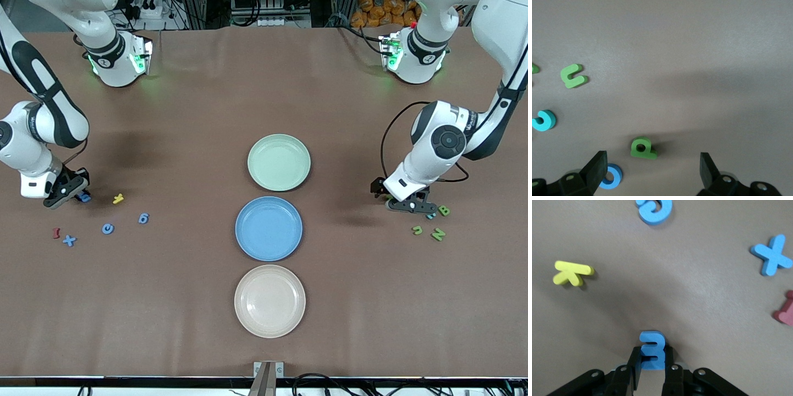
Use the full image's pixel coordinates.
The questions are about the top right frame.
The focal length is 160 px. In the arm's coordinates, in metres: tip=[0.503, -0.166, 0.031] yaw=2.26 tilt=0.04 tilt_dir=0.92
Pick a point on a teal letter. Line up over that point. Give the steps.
Teal letter: pixel (544, 120)
Going straight down, the gripper lands at: (655, 145)
Gap right in the picture ~ -0.130 m
Gap up in the picture ~ 0.037 m
Picture right, in the arm's axes = (cos(yaw), sin(yaw)) = (cos(2.26), sin(2.26)) = (-0.636, 0.772)
Picture up, in the arm's axes = (-sin(yaw), cos(yaw)) = (-0.772, -0.636)
Move = gap right * picture right + gap up * picture up = -0.130 * (-0.636, 0.772) + 0.037 * (-0.772, -0.636) = (0.054, -0.124) m
Goal = tip + move = (0.503, -0.166) + (0.054, -0.124) = (0.557, -0.290) m
Distance to move = sqrt(0.054**2 + (-0.124)**2) = 0.135 m
Lined up to begin with (within 0.02 m)? 0.135 >= 0.02, so no
